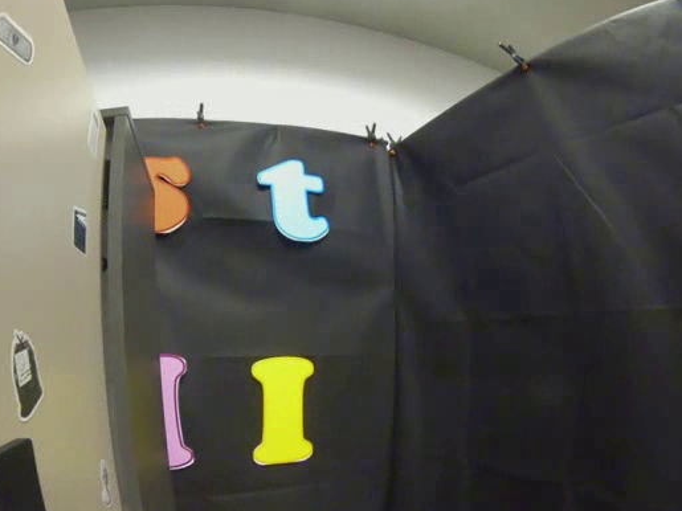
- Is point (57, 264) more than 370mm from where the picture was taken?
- No
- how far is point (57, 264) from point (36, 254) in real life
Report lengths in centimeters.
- 4.2cm
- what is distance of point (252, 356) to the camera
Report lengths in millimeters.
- 942mm
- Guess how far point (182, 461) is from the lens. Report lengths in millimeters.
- 797mm
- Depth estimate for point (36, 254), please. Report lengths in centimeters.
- 21.7cm
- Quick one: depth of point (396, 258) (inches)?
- 46.3in
